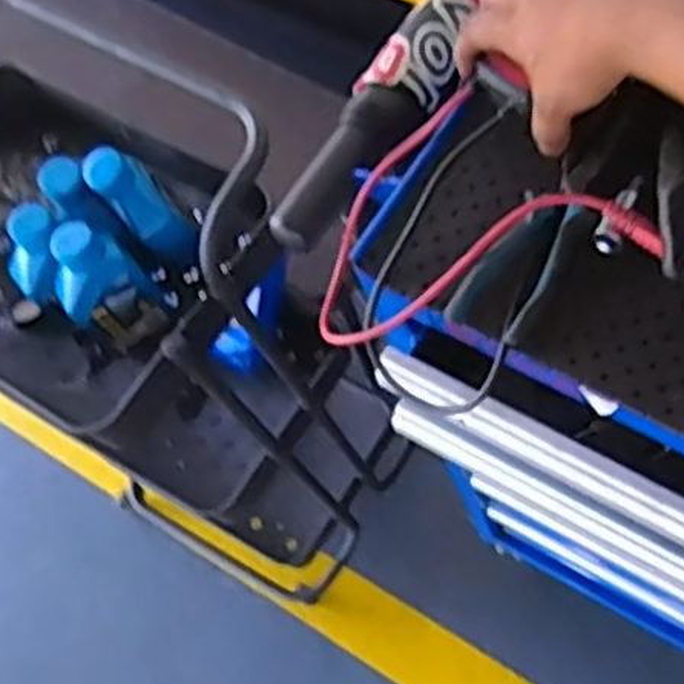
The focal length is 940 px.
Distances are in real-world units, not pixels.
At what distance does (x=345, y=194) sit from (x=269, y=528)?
32.10 inches

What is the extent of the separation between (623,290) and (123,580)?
119.4 cm

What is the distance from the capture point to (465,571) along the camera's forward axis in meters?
1.394

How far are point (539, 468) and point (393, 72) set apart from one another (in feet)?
1.046

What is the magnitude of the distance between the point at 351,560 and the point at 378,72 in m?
0.897

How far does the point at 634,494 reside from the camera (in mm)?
580

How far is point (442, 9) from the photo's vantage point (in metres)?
0.734

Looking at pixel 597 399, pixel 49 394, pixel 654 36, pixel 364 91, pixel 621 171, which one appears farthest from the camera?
pixel 49 394

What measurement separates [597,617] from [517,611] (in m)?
0.121

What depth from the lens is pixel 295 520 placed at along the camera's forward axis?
4.690ft

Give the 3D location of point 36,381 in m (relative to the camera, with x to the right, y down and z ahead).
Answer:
(-0.295, 0.041, 0.986)

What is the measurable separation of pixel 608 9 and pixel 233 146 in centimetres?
46.9

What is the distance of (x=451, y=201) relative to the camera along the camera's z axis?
0.638 meters

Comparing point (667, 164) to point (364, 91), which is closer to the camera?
point (667, 164)

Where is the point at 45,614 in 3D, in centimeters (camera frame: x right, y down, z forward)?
(-47.1, 44.5, 159.7)

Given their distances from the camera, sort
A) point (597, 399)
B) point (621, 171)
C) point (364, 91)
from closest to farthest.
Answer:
point (597, 399), point (621, 171), point (364, 91)

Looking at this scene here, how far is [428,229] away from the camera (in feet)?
2.087

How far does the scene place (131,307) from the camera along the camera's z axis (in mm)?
928

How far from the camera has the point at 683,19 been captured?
45.6cm

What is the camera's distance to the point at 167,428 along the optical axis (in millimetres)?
1139

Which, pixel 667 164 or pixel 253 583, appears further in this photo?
pixel 253 583

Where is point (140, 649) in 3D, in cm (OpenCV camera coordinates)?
(-31.0, 48.7, 152.3)
